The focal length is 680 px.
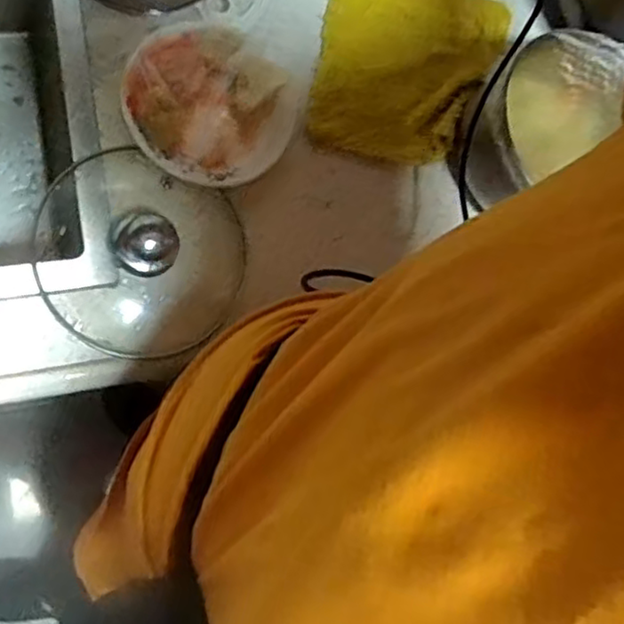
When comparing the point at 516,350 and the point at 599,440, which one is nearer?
the point at 599,440

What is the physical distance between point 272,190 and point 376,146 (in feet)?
0.402

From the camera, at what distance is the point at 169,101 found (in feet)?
1.880

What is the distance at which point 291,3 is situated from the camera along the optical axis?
673 millimetres

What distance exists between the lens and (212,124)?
59.2 centimetres

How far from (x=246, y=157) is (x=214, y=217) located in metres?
0.066

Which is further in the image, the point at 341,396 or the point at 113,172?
the point at 113,172

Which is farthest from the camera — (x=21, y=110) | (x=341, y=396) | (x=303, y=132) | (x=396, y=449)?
(x=21, y=110)

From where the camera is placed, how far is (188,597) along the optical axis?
0.341 metres

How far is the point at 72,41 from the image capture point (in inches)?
22.64

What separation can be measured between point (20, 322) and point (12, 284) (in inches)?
1.23

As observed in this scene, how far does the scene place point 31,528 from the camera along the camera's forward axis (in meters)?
1.290

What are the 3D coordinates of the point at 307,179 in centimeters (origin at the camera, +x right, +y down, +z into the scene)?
(-0.6, -12.7, 63.5)

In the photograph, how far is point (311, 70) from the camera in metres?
0.659

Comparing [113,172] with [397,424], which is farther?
[113,172]

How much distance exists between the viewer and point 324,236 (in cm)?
63.3

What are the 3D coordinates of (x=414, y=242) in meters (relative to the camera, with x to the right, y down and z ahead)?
(0.097, -0.071, 0.683)

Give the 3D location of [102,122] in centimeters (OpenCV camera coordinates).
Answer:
(-18.6, -16.8, 56.6)

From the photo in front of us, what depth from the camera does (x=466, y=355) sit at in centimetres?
25.7

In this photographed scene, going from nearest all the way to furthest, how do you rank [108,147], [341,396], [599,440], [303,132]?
[599,440], [341,396], [108,147], [303,132]

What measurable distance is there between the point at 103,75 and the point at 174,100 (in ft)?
0.244

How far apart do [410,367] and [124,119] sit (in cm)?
40.6

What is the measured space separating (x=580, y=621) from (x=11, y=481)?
1.302 metres
